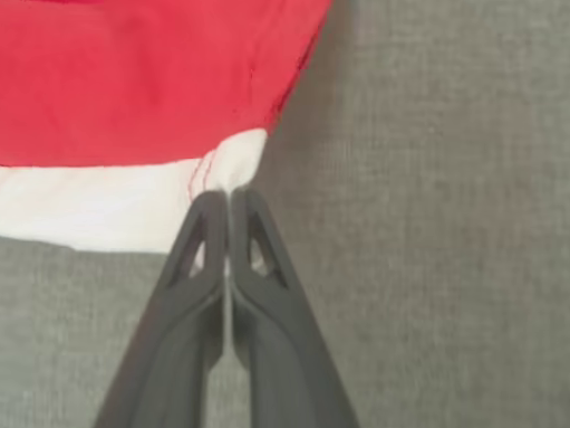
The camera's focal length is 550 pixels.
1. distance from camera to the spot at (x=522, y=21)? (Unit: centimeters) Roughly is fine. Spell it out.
sixteen centimetres
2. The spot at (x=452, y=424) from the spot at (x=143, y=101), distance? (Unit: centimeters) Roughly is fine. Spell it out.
thirteen centimetres
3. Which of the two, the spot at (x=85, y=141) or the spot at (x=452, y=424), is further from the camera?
the spot at (x=85, y=141)
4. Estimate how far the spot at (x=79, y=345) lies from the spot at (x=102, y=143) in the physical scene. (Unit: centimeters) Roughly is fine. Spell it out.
seven centimetres
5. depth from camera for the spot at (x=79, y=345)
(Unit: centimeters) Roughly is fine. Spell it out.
eighteen centimetres
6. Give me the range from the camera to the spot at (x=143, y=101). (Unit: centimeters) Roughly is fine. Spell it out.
eighteen centimetres
